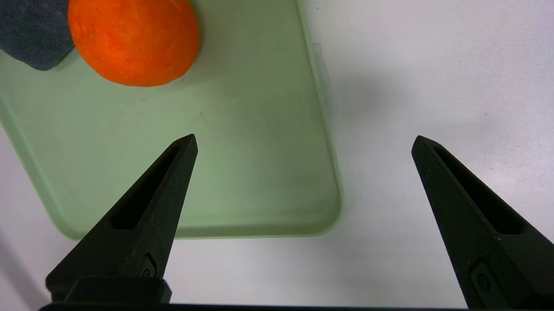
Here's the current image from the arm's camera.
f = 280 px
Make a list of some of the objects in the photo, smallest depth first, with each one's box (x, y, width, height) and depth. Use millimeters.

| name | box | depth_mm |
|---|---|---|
| orange fruit | [68, 0, 132, 86] | 162 |
| green tray | [0, 0, 341, 239] | 220 |
| dark gray cloth | [0, 0, 74, 70] | 222 |

